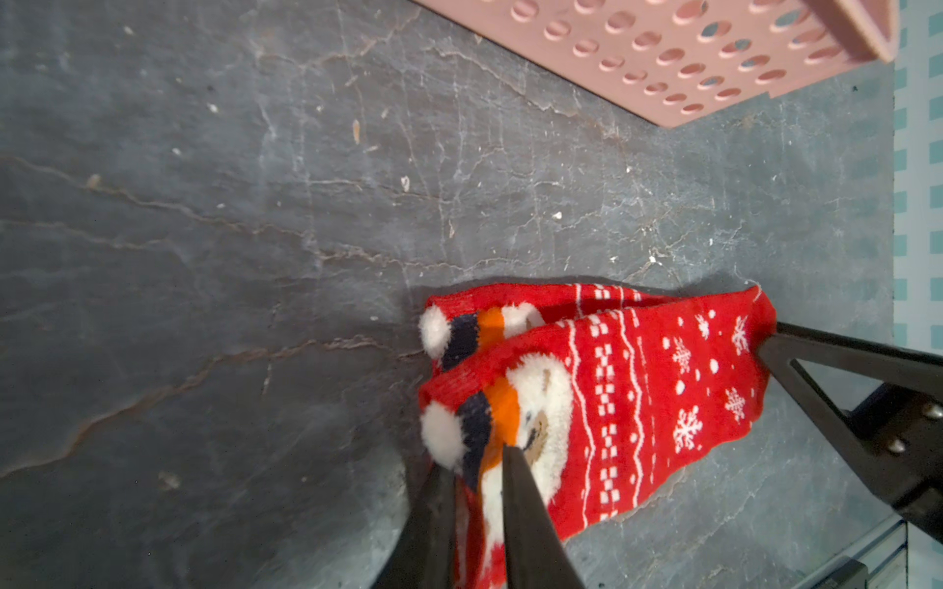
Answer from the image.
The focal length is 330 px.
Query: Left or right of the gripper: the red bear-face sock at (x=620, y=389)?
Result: right
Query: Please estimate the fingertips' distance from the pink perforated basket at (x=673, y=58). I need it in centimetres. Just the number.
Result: 16.1
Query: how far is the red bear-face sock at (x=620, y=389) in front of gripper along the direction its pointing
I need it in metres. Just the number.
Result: 0.050
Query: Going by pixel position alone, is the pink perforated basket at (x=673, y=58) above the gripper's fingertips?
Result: yes
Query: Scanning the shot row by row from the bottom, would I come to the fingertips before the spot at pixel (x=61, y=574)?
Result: no
